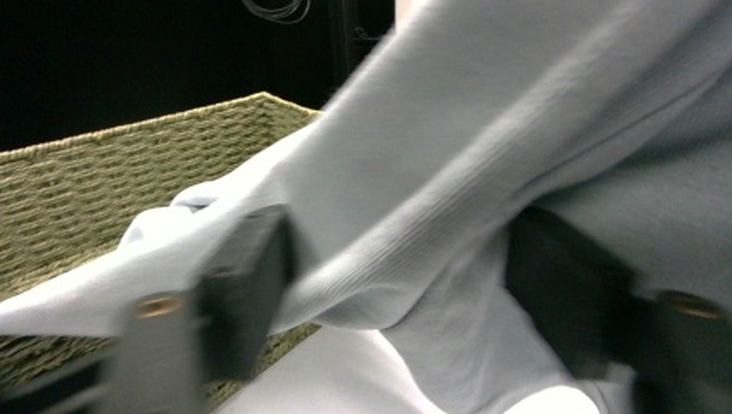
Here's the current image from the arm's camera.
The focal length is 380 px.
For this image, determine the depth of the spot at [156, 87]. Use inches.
around 41.7 inches

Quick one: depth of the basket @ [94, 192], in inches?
around 14.2 inches

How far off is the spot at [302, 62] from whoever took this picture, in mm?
around 1410 millimetres

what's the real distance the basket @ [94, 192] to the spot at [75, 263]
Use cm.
around 7.1 centimetres

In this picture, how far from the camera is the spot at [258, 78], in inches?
around 51.3 inches

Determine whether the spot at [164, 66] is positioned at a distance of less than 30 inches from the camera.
no

